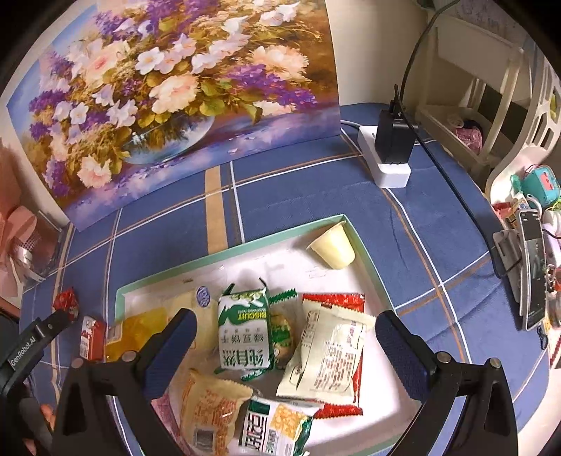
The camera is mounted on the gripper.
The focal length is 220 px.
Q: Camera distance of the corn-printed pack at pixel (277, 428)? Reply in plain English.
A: 12.7 cm from the camera.
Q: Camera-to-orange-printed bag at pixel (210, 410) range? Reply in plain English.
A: Looks like 13.0 cm.
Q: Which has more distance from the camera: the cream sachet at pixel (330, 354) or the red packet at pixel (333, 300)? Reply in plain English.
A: The red packet, I'd say.
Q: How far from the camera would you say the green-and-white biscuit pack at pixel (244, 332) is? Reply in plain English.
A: Somewhere near 15.4 cm.
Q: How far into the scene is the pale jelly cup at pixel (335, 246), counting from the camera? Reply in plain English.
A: The depth is 19.6 cm.
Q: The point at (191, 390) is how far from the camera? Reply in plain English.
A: Looks like 13.9 cm.
